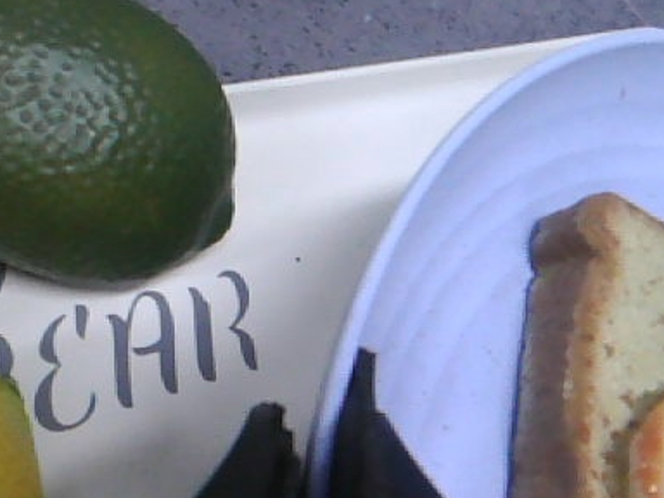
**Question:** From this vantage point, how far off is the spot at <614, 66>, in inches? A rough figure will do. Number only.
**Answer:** 7

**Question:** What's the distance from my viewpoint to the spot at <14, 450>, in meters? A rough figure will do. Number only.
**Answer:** 0.15

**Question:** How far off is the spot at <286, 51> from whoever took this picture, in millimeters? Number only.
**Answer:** 298

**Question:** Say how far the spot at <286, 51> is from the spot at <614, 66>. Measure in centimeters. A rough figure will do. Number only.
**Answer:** 14

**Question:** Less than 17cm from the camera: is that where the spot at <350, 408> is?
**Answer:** yes

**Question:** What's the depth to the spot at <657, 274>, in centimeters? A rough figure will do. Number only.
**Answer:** 19

